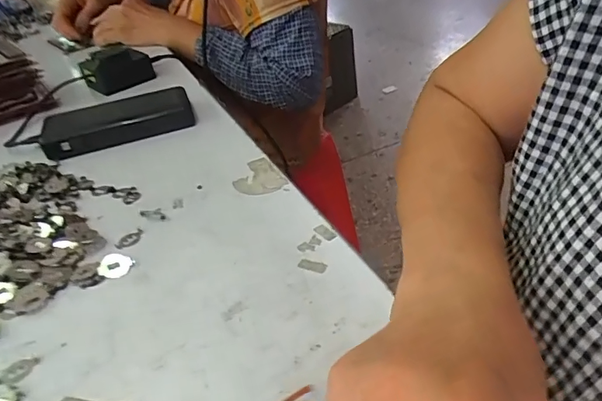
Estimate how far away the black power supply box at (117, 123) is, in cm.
49.8
